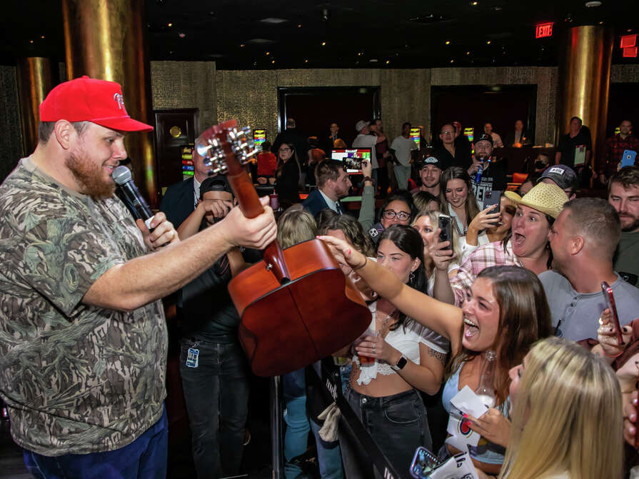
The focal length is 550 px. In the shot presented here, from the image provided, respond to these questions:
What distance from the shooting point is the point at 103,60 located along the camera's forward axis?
5.32 m

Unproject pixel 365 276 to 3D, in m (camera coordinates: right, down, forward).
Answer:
(0.17, 0.14, 2.06)

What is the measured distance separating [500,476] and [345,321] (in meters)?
0.63

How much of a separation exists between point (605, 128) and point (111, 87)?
462 inches

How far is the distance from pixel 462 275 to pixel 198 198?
2.00 meters

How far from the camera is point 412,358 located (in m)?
2.54

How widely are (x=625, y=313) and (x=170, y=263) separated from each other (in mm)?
1994

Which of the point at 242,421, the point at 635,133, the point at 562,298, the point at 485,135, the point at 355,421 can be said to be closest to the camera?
the point at 355,421

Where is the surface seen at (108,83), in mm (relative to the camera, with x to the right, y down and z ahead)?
(-687, -507, 1786)

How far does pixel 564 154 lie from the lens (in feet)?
30.0

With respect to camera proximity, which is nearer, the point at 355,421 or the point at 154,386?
the point at 154,386

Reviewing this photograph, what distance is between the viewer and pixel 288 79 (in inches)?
664

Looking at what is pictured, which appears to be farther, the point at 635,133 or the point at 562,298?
the point at 635,133

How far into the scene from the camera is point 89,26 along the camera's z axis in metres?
5.24

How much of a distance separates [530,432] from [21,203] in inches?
60.3

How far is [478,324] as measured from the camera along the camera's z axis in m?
2.01

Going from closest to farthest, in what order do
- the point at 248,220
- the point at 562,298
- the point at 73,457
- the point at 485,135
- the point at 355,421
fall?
1. the point at 248,220
2. the point at 73,457
3. the point at 355,421
4. the point at 562,298
5. the point at 485,135

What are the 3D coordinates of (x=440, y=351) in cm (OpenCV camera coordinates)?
(54, 50, 245)

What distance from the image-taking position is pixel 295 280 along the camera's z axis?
1625 mm

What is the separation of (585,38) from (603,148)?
2178 mm

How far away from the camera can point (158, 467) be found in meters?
2.00

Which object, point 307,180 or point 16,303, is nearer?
point 16,303

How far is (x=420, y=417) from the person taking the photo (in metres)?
2.44
